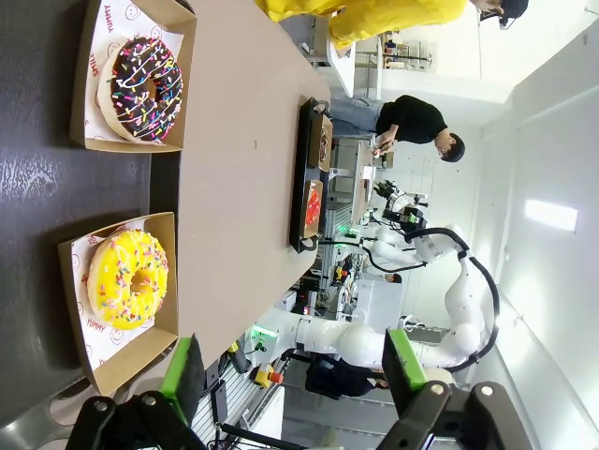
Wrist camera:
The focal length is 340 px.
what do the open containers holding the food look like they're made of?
they look like they're made of brown cardboard.
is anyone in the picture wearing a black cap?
yes, someone is.
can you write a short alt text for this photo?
a sideways view from a gripper of frosted donuts in boxes, with people and a white robot arm in the background.
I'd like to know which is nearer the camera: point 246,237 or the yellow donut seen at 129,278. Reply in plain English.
The yellow donut seen at 129,278 sits closer.
